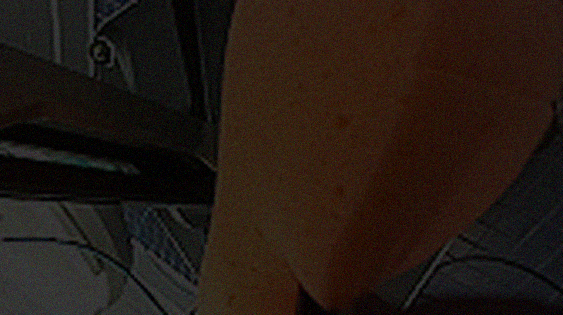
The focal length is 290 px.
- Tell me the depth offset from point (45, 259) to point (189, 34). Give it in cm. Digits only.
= -20.0
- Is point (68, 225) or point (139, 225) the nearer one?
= point (68, 225)
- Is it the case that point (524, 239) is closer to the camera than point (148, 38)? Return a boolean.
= False
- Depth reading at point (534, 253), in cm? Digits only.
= 59.5
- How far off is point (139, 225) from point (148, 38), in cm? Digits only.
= 90.7
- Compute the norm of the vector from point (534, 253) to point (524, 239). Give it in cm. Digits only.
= 3.4
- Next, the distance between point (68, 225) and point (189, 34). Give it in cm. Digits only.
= 38.4
